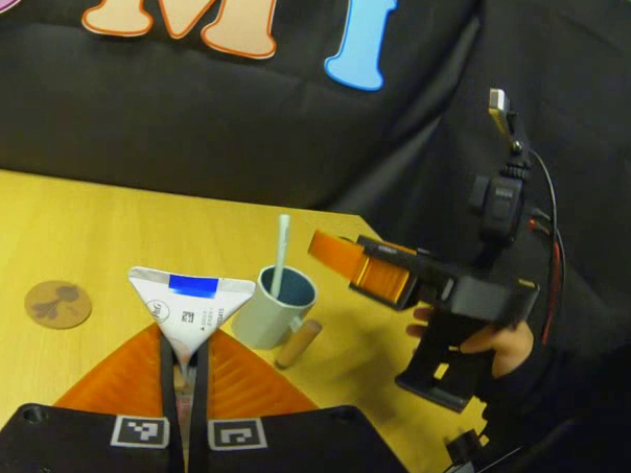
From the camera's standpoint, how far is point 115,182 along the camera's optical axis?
1.812 feet

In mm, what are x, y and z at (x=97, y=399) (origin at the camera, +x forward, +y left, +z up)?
(72, 56, -58)

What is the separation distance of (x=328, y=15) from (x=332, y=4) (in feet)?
0.096

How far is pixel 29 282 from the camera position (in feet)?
0.979

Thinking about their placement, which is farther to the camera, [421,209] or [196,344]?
[421,209]

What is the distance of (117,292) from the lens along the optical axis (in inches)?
14.55

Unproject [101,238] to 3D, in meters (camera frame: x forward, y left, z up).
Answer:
(0.433, 0.320, -0.012)

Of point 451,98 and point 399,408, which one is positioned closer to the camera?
point 399,408

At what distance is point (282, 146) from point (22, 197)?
0.526 meters

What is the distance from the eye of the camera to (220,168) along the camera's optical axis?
25.37 inches

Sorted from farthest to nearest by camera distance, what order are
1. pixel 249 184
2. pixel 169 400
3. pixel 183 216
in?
pixel 249 184, pixel 183 216, pixel 169 400

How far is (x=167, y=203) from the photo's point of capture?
1.969 feet

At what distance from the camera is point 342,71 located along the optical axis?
619mm

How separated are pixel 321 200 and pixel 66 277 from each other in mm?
615

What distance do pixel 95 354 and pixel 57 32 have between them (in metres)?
0.534

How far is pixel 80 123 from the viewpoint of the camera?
435 mm

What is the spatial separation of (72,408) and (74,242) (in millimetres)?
438

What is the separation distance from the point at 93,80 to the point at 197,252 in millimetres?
377

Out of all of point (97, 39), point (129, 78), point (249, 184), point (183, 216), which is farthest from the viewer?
point (249, 184)

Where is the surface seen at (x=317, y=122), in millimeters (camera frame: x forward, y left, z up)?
(670, -14, 266)

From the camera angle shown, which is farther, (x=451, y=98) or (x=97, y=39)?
(x=451, y=98)

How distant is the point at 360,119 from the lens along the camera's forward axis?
0.712 metres

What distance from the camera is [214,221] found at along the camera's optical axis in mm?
619
